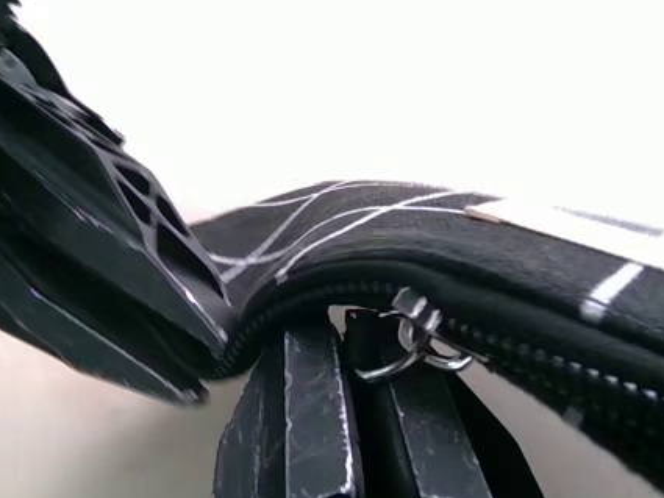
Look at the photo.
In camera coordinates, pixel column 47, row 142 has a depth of 4 in.
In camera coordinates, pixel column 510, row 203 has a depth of 3 in.
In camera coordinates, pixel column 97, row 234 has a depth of 4 in.
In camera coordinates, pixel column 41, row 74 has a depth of 6 in.
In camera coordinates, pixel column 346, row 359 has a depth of 3 in.
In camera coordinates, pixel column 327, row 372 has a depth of 3 in.
